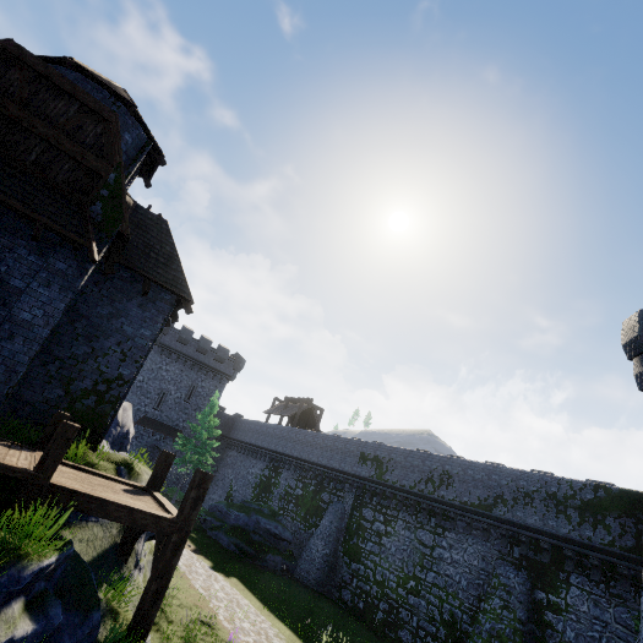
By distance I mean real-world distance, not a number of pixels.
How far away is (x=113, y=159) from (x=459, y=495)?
78.0 feet

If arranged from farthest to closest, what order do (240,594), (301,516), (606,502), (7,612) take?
(301,516) > (240,594) > (606,502) > (7,612)

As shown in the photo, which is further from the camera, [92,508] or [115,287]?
[115,287]

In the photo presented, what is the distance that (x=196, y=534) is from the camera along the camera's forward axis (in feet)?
95.0

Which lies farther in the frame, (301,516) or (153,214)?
(301,516)

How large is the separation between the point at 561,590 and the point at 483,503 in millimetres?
4594

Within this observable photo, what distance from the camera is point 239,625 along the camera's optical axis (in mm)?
16108

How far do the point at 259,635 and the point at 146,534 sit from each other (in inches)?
308

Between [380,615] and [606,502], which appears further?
[380,615]

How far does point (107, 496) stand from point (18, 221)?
278 inches

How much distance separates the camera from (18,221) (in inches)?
367

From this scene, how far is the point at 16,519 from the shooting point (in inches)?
242

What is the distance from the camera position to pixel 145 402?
141 ft

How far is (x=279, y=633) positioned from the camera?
17029 millimetres

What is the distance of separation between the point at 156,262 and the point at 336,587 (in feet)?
82.5

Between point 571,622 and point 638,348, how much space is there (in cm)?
1181

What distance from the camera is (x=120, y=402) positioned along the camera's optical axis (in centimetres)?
1343

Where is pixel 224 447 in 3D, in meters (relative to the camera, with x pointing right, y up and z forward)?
(-12.46, -15.87, 50.13)

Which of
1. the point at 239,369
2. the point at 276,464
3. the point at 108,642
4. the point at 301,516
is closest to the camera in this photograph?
the point at 108,642

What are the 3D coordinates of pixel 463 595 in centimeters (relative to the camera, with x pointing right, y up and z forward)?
(718, -1398, 2143)

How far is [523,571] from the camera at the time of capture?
785 inches

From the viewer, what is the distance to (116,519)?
7.67m

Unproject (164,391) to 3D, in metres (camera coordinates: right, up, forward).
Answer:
(-17.95, -7.84, 44.12)
